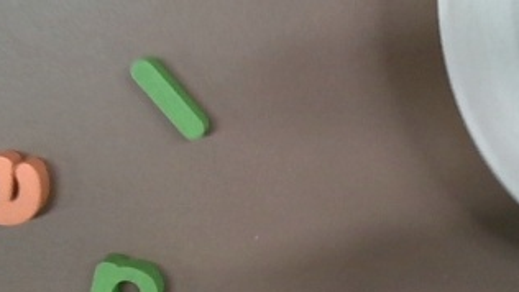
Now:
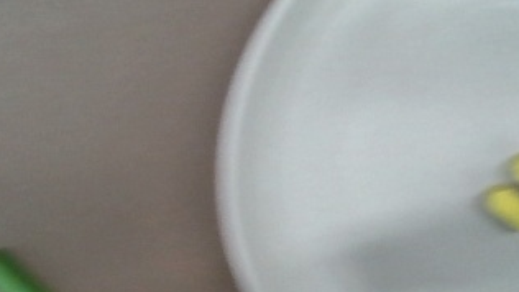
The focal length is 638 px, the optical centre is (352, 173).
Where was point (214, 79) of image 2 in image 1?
out of view
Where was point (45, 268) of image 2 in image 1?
[202, 80]
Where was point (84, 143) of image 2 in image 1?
out of view
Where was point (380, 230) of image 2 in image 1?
out of view
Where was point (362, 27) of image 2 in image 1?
out of view
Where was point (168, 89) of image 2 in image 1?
out of view
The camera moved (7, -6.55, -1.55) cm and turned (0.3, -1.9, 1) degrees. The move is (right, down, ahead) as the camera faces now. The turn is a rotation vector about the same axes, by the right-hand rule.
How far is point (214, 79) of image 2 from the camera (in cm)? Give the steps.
In image 1: out of view, so can't triangulate
Depth: about 21.9 cm
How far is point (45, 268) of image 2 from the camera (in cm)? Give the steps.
In image 1: (202, 80)
Lens distortion: small
With the camera's turn undone = (202, 80) rotated by (-0.3, 1.9, -1) degrees = (223, 86)
Shift in y = 86 - 268 = -182 px
Pixels from centre = 86 - 173 = -87 px
Depth = (focal length * move down - pixels from centre * move ahead) / shift = (638 * (-6.55) - (-87) * (-1.55)) / (-182) = (-4178.9 - 134.85) / (-182) = -4313.75 / (-182) = 23.7 cm
